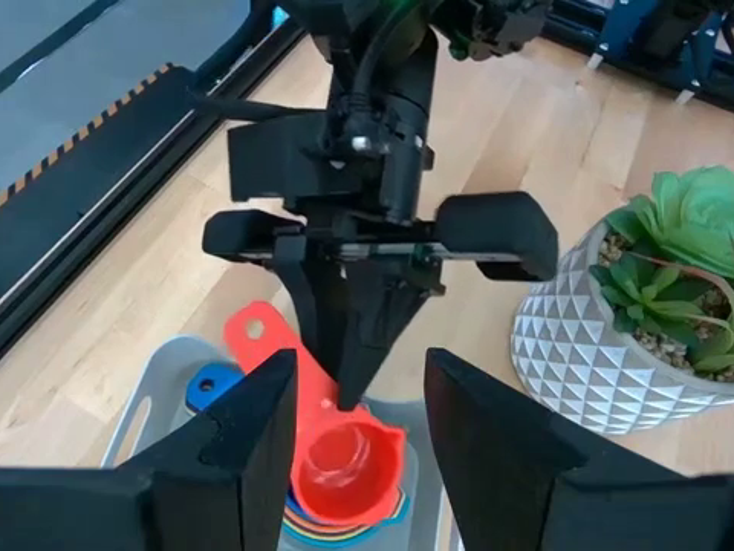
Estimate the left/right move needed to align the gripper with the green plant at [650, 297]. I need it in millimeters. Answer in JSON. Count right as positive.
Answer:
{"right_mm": 179}
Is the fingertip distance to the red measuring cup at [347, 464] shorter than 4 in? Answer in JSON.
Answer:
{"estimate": false}
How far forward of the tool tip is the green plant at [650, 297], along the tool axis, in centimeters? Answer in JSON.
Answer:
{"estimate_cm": 16.1}
